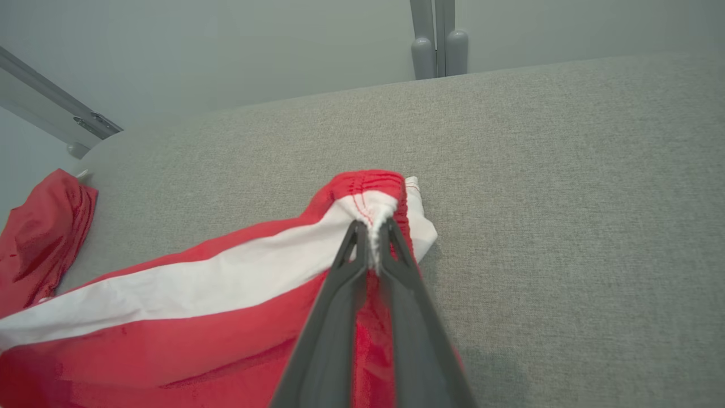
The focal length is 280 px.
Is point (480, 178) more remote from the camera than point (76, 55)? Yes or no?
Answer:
no
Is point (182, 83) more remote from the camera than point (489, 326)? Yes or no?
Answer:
yes
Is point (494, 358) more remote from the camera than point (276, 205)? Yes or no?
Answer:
no
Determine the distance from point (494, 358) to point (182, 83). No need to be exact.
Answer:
85cm
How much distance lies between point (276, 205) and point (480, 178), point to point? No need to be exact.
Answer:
18cm
